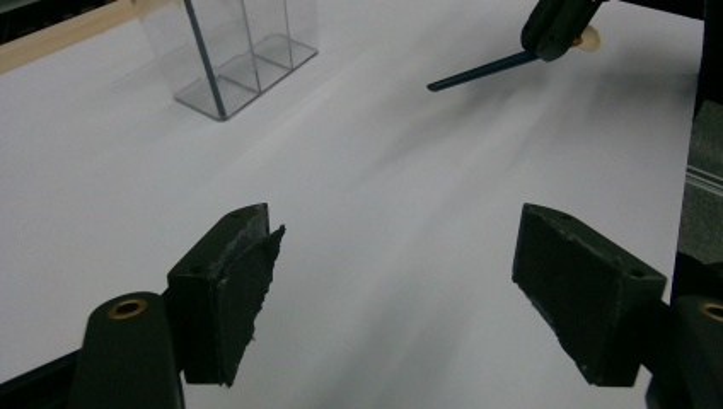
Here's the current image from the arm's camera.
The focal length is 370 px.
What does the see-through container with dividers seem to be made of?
Clear plastic
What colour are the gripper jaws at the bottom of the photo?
Black
From this vantage point, how far off is the point at column 722, row 273? Round it.
Close to 0.34 meters.
How do the point at column 149, row 145 and the point at column 323, row 48 compare, which is closer to the camera?
The point at column 149, row 145.
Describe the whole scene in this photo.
A pale tabletop is seen from between two open, dark gripper jaws. A clear divided container stands towards the upper left, and at the upper right another dark gripper seems to hold a thin dark stick-like object. A strip of light wood runs along the top left edge, and grey flooring shows at the right.
depth from camera for the stick @ column 481, row 70
Round it.
About 0.24 meters from the camera.
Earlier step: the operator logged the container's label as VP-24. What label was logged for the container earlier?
The container's label was logged as VP-24.
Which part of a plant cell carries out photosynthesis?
The chloroplast
the depth at the box @ column 242, row 51? Round it.
Around 0.27 meters.
